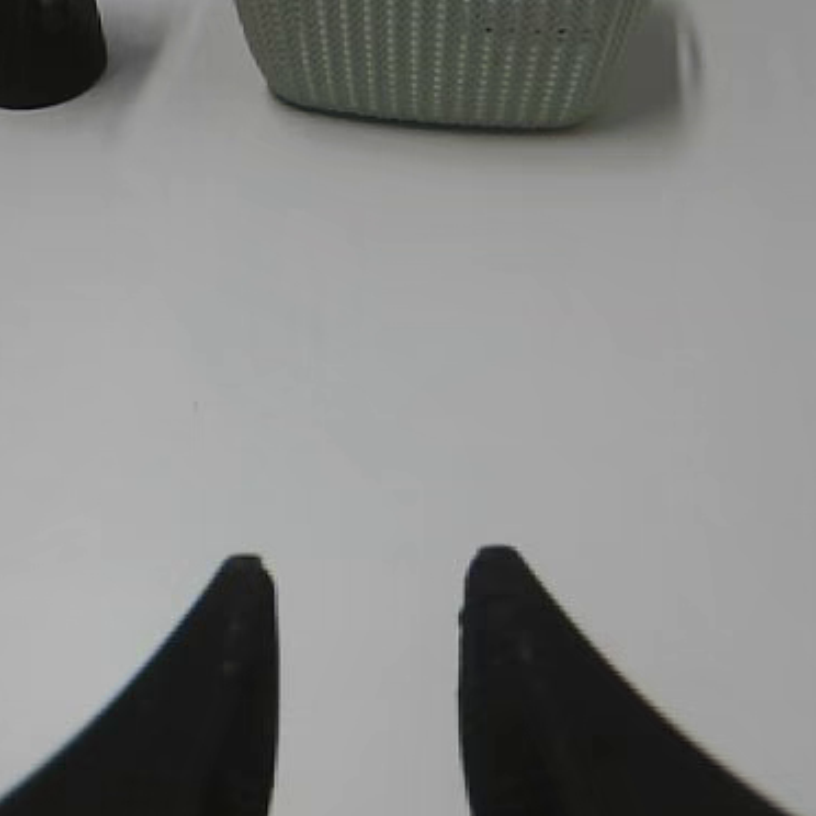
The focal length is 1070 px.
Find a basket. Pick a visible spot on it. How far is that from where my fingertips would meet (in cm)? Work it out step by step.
Where the fingertips would meet: at (375, 639), depth ≈ 12.1 cm
Basket: at (369, 20), depth ≈ 48.1 cm
Ahead = object depth - fingertip depth = 48.1 - 12.1 = 36.0 cm
Right of the fingertips ≈ -0.6 cm
Down from the fingertips ≈ -20.0 cm
Distance = sqrt(ahead^2 + right^2 + down^2) = sqrt(36.0^2 + (-0.6)^2 + (-20.0)^2) = 41.2 cm
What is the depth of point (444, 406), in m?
0.424
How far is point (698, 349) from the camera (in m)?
0.443
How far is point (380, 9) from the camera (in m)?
0.475
